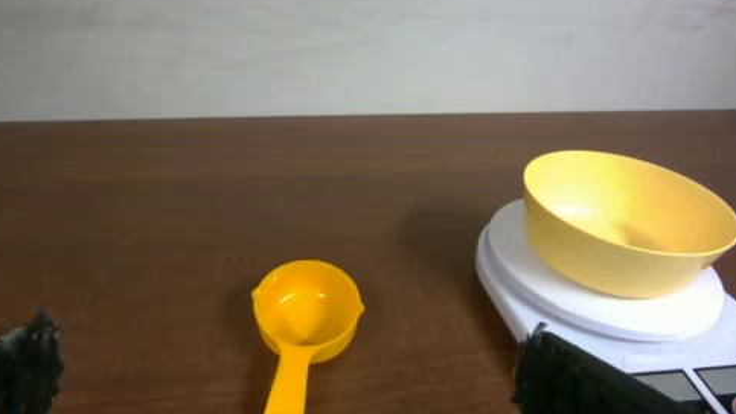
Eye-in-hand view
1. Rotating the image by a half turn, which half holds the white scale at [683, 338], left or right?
left
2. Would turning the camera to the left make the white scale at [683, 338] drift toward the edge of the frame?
yes
